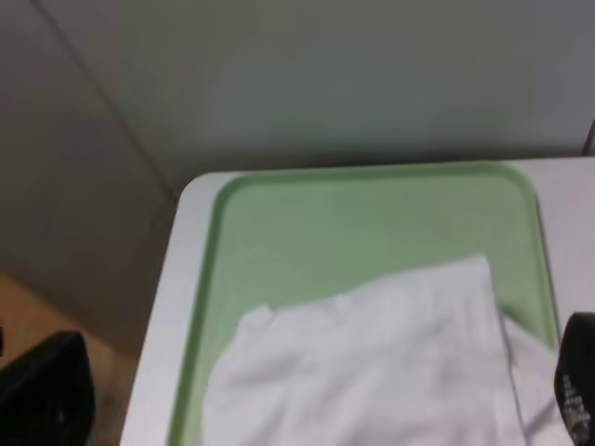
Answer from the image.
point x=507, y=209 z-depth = 19.3 in
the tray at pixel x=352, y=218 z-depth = 20.3 in
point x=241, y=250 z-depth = 20.1 in
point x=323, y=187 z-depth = 21.6 in
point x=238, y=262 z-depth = 19.8 in
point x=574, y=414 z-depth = 4.6 in
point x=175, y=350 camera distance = 17.8 in
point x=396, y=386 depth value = 15.5 in
